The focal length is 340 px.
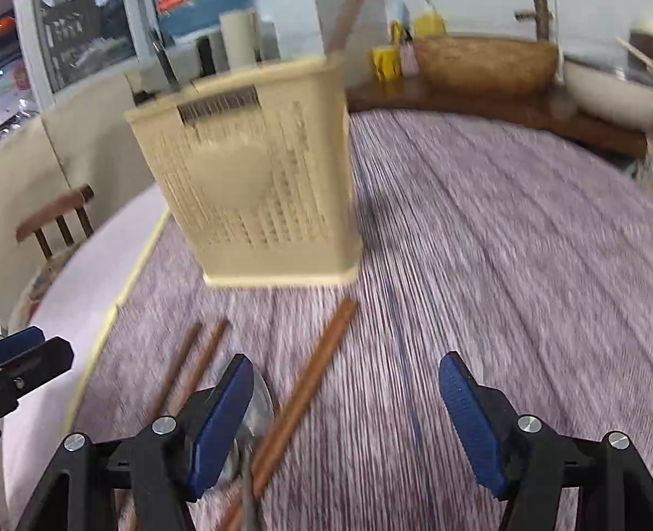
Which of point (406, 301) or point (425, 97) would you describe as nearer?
point (406, 301)

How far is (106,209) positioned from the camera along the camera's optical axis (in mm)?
853

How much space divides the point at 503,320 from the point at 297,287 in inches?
5.89

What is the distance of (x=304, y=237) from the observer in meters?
0.225

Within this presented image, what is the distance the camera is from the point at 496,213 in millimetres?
281

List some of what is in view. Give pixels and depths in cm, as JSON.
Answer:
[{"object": "woven basket", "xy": [485, 60], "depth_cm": 54.5}, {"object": "spoon", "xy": [249, 453], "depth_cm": 15.4}]

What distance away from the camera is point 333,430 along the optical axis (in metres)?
0.162

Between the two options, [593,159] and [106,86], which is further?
[106,86]

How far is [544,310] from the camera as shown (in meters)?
0.190

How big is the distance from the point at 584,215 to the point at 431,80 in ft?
1.958

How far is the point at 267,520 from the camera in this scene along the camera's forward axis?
12.7 centimetres

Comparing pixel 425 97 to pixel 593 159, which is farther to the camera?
pixel 425 97

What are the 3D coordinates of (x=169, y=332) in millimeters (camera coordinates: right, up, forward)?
(-124, -52, 240)

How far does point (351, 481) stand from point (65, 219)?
0.907 metres

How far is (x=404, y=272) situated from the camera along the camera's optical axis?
24.5 cm

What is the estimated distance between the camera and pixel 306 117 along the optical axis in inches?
6.57

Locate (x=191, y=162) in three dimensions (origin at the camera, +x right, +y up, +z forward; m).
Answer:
(-0.086, 0.066, 0.195)

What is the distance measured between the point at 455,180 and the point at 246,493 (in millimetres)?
345
